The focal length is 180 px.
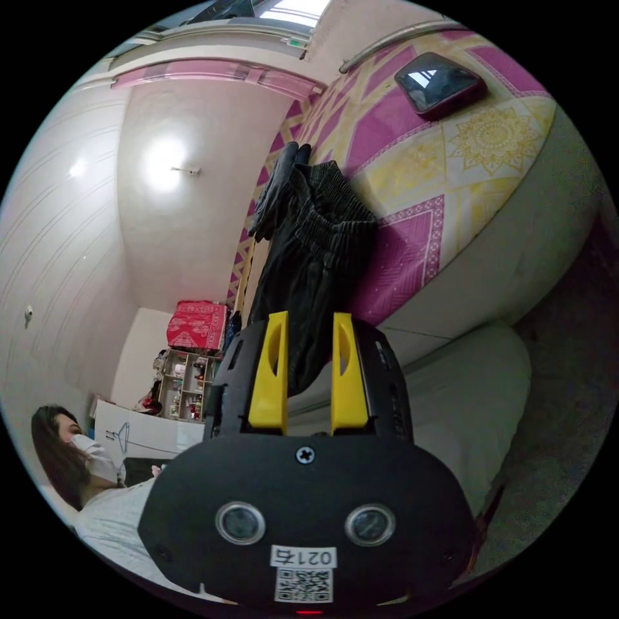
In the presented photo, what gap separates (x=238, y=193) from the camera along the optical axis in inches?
75.24

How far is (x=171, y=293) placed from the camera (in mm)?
3064

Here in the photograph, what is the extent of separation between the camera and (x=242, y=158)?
5.076 ft

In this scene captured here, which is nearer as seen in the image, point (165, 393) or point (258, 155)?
point (258, 155)

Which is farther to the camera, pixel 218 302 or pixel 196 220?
pixel 218 302

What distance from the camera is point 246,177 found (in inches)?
69.14

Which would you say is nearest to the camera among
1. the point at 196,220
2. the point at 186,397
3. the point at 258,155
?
the point at 258,155

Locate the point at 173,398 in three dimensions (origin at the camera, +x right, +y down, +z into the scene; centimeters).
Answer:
(-256.5, 154.7, 265.0)

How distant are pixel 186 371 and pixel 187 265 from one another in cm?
194.5

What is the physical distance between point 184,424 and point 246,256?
2.83 meters

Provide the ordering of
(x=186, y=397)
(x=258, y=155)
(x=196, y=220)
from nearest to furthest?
(x=258, y=155)
(x=196, y=220)
(x=186, y=397)

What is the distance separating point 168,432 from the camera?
190.0 centimetres

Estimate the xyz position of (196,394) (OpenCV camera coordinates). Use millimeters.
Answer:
(-2134, 1488, 2858)

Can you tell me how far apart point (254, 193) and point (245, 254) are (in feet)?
3.27

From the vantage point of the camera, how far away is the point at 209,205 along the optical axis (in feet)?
6.41

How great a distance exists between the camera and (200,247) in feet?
8.02

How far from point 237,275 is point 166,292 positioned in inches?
65.51

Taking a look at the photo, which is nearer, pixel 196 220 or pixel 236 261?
pixel 196 220

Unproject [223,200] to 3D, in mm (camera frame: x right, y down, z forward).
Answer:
(-1132, -1478, 1947)

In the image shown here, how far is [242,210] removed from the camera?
210.8 cm

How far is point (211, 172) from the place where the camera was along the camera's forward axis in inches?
63.14

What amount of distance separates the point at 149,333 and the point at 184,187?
3.07m

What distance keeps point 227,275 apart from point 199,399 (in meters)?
2.34
